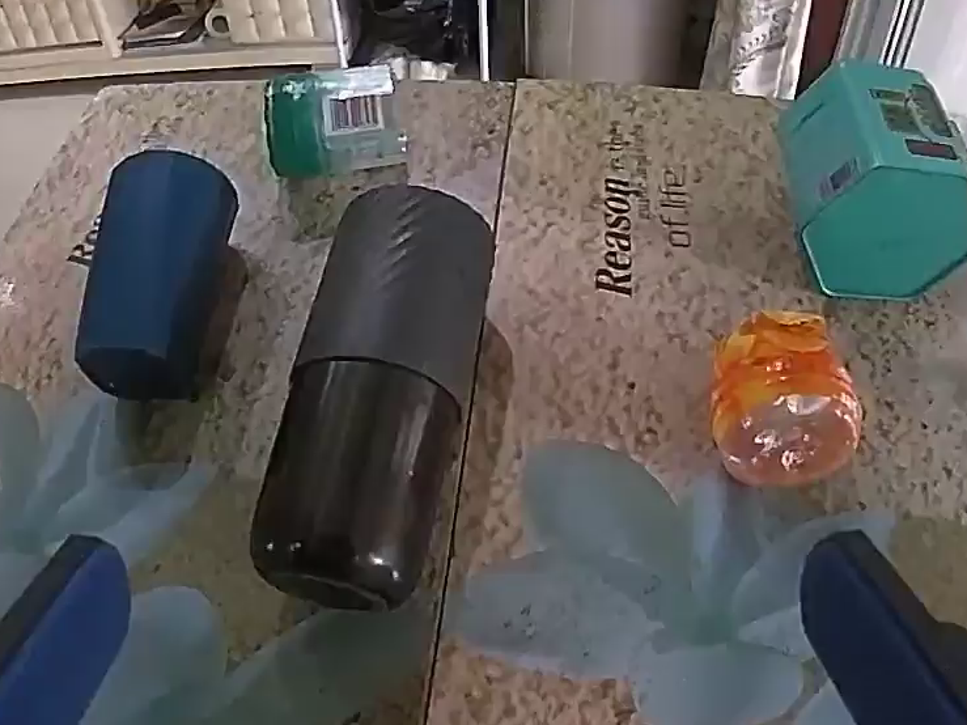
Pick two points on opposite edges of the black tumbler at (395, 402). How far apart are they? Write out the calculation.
True size ≈ 7.1 cm
Edges: (292, 375), (462, 420)
Size in the image = √((462 - 292)² + (420 - 375)²) = 176 px
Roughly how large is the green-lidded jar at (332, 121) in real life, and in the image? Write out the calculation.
True size ≈ 7.7 cm
Edges: (264, 129), (397, 115)
Size in the image = √((397 - 264)² + (129 - 115)²) = 134 px
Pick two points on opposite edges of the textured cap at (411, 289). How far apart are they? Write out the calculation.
True size ≈ 7.2 cm
Edges: (324, 268), (484, 308)
Size in the image = √((484 - 324)² + (308 - 268)²) = 165 px
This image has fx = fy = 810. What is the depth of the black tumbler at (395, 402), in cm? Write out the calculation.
Distance = focal length × true size / size in the image = 810 × 7.1 / 176 = 32.7 cm
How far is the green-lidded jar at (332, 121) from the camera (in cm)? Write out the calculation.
Distance = focal length × true size / size in the image = 810 × 7.7 / 134 = 46.5 cm
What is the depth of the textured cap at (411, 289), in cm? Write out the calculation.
Distance = focal length × true size / size in the image = 810 × 7.2 / 165 = 35.3 cm
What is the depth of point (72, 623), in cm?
9.2
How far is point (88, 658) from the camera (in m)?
0.10
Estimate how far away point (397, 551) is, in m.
0.29
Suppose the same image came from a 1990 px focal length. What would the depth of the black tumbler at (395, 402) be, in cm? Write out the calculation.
Distance = focal length × true size / size in the image = 1990 × 7.1 / 176 = 80.3 cm
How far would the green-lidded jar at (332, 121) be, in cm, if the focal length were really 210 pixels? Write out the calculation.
Distance = focal length × true size / size in the image = 210 × 7.7 / 134 = 12.1 cm
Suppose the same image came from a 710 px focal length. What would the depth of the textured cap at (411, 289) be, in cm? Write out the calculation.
Distance = focal length × true size / size in the image = 710 × 7.2 / 165 = 31.0 cm
